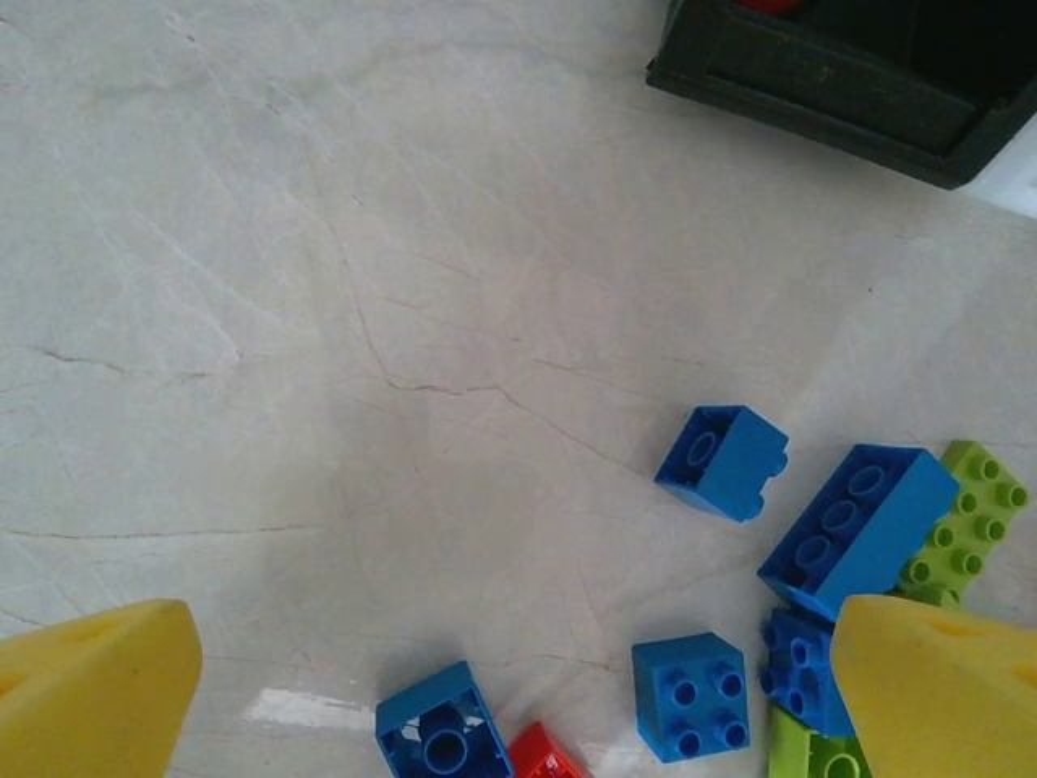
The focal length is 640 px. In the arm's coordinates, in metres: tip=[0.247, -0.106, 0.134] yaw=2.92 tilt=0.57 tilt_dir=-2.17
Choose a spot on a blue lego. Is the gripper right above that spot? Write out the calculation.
Blue lego: pixel (721, 461)
Where the gripper would land: (429, 525)
Offset right in the image ≈ 0.086 m
Offset up in the image ≈ 0.019 m
Image right, in the arm's axes = (cos(yaw), sin(yaw)) = (cos(2.92), sin(2.92)) = (-0.976, 0.220)
Image up, in the arm's axes = (-sin(yaw), cos(yaw)) = (-0.220, -0.976)
Move = offset right × image right + offset up × image up = 0.086 × (-0.976, 0.220) + 0.019 × (-0.220, -0.976) = (-0.088, 0.000) m
Goal = tip + move = (0.247, -0.106) + (-0.088, 0.000) = (0.159, -0.106) m
Distance to move = √((-0.088)² + 0.000²) = 0.088 m
Lined up (within 0.02 m)? 0.088 ≥ 0.02, so no
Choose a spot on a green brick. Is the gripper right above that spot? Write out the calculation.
Green brick: pixel (937, 574)
Where the gripper would land: (429, 525)
Offset right in the image ≈ 0.185 m
Offset up in the image ≈ -0.025 m
Image right, in the arm's axes = (cos(yaw), sin(yaw)) = (cos(2.92), sin(2.92)) = (-0.976, 0.220)
Image up, in the arm's axes = (-sin(yaw), cos(yaw)) = (-0.220, -0.976)
Move = offset right × image right + offset up × image up = 0.185 × (-0.976, 0.220) + (-0.025) × (-0.220, -0.976) = (-0.175, 0.065) m
Goal = tip + move = (0.247, -0.106) + (-0.175, 0.065) = (0.072, -0.041) m
Distance to move = √((-0.175)² + 0.065²) = 0.187 m
Lined up (within 0.02 m)? 0.187 ≥ 0.02, so no
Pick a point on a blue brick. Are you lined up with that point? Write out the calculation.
Blue brick: pixel (689, 679)
Where the gripper would land: (429, 525)
Offset right in the image ≈ 0.079 m
Offset up in the image ≈ -0.049 m
Image right, in the arm's axes = (cos(yaw), sin(yaw)) = (cos(2.92), sin(2.92)) = (-0.976, 0.220)
Image up, in the arm's axes = (-sin(yaw), cos(yaw)) = (-0.220, -0.976)
Move = offset right × image right + offset up × image up = 0.079 × (-0.976, 0.220) + (-0.049) × (-0.220, -0.976) = (-0.066, 0.065) m
Goal = tip + move = (0.247, -0.106) + (-0.066, 0.065) = (0.181, -0.041) m
Distance to move = √((-0.066)² + 0.065²) = 0.093 m
Lined up (within 0.02 m)? 0.093 ≥ 0.02, so no
